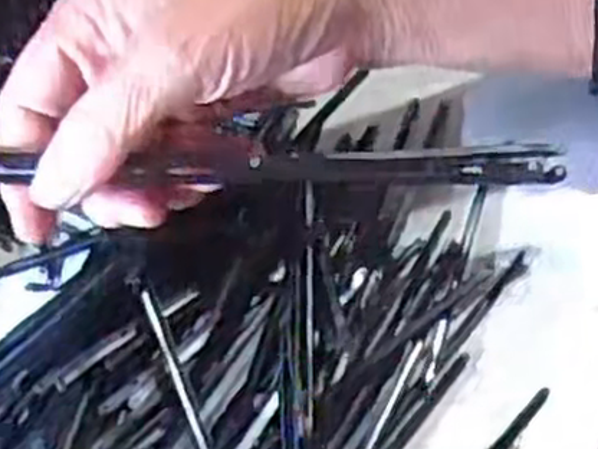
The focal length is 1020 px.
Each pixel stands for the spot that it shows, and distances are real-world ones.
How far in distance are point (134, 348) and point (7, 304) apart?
0.072 meters

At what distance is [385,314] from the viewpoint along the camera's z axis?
0.322m

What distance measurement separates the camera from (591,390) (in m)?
0.303

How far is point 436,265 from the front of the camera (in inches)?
13.23

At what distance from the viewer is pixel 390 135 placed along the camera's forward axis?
383 millimetres

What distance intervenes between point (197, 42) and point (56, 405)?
11.7cm

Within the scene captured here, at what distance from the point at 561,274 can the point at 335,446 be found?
95 mm

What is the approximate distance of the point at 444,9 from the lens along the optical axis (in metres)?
0.315

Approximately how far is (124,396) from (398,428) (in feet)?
0.270

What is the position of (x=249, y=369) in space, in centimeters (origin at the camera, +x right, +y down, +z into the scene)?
(-1.5, 4.4, 31.2)

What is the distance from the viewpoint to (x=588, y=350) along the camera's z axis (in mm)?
311

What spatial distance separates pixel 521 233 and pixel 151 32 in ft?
0.451

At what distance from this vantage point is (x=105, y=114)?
0.966 ft

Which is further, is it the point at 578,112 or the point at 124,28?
the point at 578,112

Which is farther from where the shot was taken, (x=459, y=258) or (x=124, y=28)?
(x=459, y=258)

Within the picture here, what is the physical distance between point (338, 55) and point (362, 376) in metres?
0.100

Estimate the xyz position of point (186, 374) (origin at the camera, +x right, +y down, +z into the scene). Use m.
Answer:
(-0.033, 0.045, 0.308)

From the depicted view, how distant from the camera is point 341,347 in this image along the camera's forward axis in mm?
309

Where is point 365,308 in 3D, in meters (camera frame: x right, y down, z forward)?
(0.021, 0.027, 0.321)

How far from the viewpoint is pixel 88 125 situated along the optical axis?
296 mm
